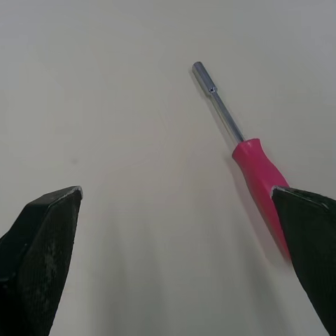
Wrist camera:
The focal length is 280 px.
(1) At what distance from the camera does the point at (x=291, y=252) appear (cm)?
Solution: 9.1
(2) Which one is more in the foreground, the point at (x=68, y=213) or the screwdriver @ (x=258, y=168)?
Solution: point at (x=68, y=213)
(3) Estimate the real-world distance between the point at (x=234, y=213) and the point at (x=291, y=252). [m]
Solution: 0.093
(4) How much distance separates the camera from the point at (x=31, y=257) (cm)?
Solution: 5.9
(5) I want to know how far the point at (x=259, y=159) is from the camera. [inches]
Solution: 7.3
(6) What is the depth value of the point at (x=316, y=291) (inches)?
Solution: 3.0
